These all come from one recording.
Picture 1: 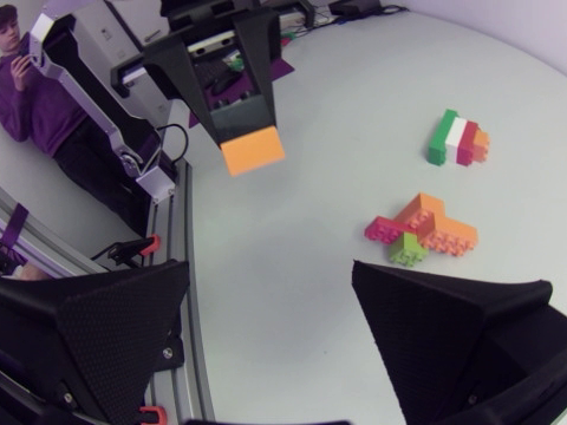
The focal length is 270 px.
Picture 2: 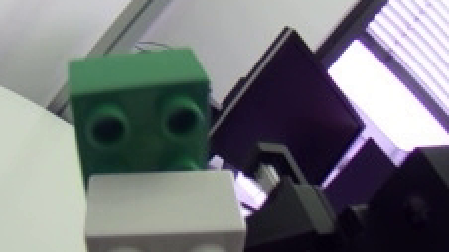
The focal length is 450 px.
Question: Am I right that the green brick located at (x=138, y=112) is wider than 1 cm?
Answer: yes

